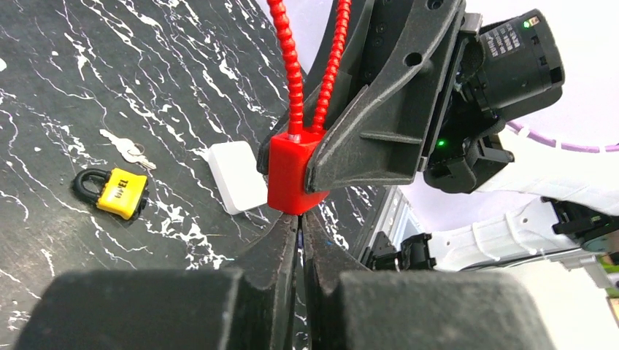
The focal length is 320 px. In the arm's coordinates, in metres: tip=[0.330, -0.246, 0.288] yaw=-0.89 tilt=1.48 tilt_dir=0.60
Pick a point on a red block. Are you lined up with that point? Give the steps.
Red block: pixel (289, 200)
Where the gripper would land, going straight down: (110, 300)
Error right in the picture ≈ -0.018 m, after correcting for the viewing angle (in raw pixels, the point is right of the landing spot)
Error up in the picture ≈ -0.003 m
Picture right, in the arm's axes = (cos(yaw), sin(yaw)) = (cos(-0.89), sin(-0.89)) = (0.629, -0.777)
Picture up, in the arm's axes = (-sin(yaw), cos(yaw)) = (0.777, 0.629)
Move = error right × picture right + error up × picture up = -0.018 × (0.629, -0.777) + (-0.003) × (0.777, 0.629) = (-0.014, 0.012) m
Target = tip + move = (0.330, -0.246) + (-0.014, 0.012) = (0.316, -0.234) m
Length of the move = √((-0.014)² + 0.012²) = 0.018 m
Lined up (within 0.02 m)? 0.018 < 0.02, so yes
